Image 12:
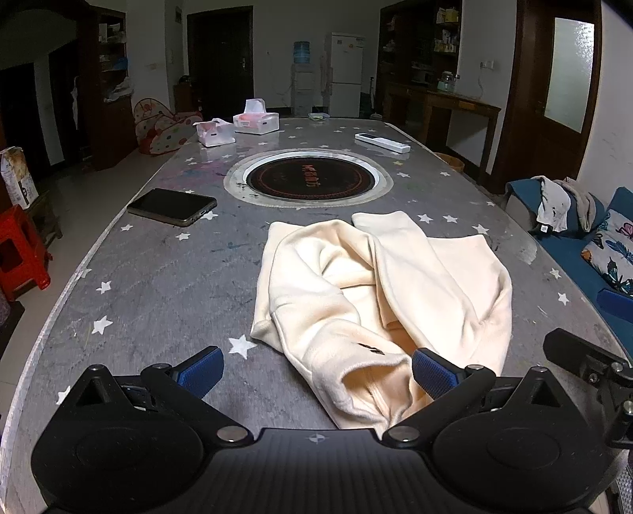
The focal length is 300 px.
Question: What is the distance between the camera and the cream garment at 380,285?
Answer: around 26.0 cm

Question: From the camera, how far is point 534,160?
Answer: around 180.4 cm

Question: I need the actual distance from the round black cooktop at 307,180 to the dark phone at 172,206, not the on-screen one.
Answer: around 24.3 cm

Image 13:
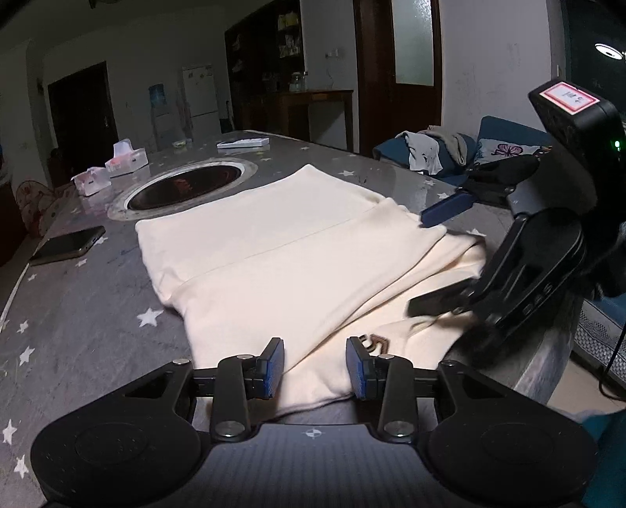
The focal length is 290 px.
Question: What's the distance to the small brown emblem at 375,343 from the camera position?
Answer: around 16.7 cm

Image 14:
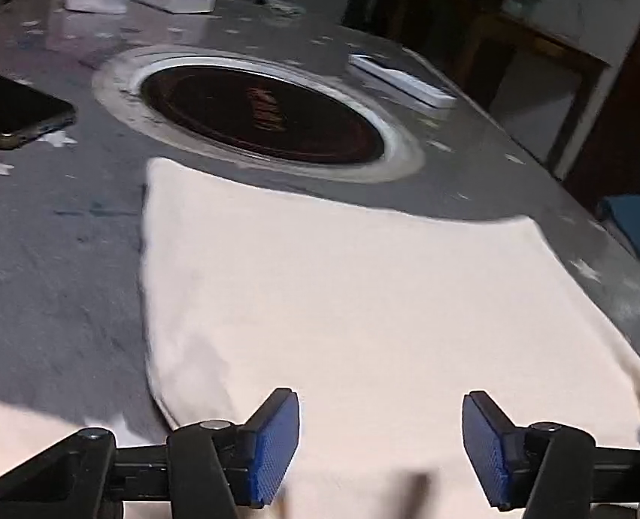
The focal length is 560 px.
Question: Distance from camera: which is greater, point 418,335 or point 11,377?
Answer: point 418,335

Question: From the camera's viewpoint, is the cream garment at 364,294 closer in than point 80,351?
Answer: no

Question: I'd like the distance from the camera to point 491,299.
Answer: around 32.0 cm

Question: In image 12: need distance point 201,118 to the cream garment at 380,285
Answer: around 359.3 cm

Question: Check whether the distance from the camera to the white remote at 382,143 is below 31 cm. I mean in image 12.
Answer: no

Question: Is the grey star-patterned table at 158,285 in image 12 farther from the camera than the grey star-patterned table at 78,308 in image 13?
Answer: yes

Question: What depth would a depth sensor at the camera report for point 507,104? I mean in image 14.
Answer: around 300.0 cm

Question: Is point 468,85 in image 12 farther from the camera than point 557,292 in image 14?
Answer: yes

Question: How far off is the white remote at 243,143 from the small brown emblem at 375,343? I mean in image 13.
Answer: around 72.5 cm

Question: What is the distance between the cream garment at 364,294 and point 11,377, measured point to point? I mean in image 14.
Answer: around 17.6 cm

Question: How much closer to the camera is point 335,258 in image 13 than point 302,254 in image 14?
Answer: 6.4 cm

